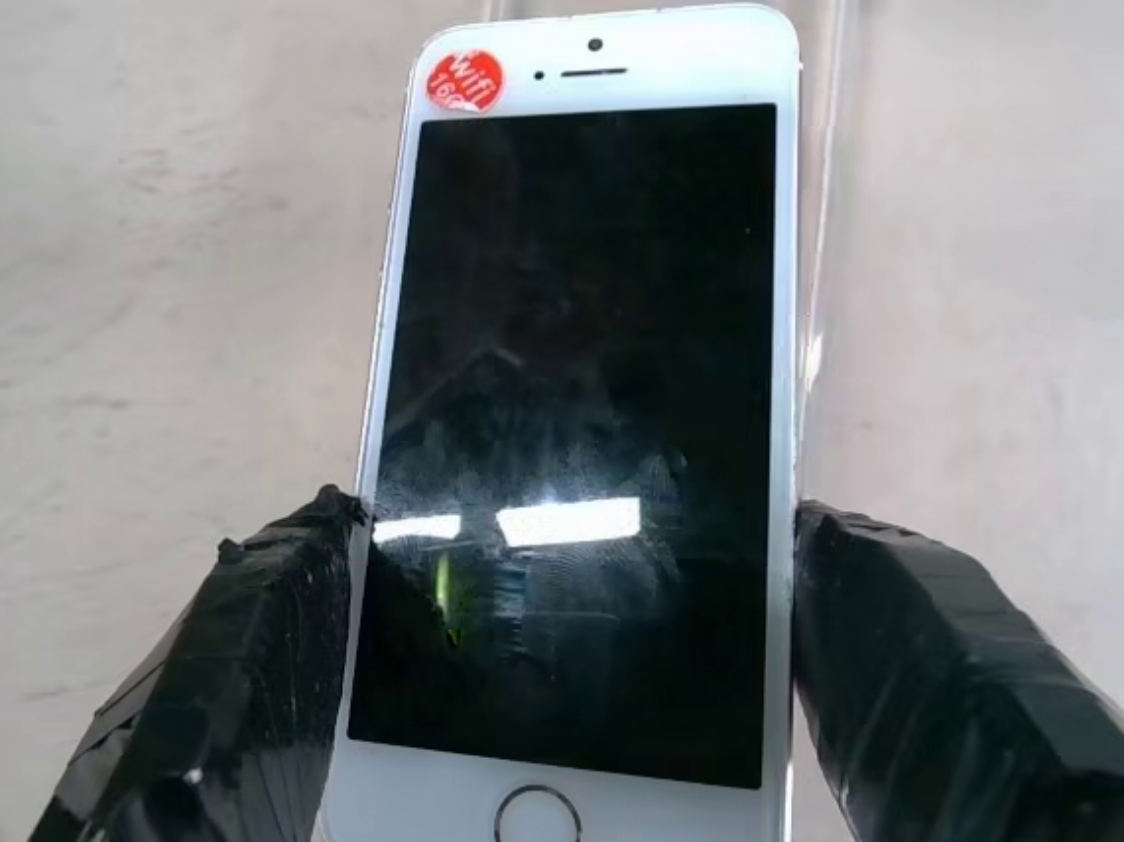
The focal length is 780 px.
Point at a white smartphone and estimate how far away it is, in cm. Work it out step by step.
Position in the image: (565, 707)
Endpoints: (360, 456), (795, 469)
Span in pixels = √((795 − 360)² + (469 − 456)²) = 435 px
Actual span ≈ 5.5 cm
Distance from the camera = focal length × actual span / span in pixels = 780 × 5.5 / 435 = 9.9 cm
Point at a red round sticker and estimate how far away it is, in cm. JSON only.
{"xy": [465, 83], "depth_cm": 11.0}
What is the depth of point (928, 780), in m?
0.07
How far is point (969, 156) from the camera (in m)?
0.11
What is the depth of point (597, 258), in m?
0.10
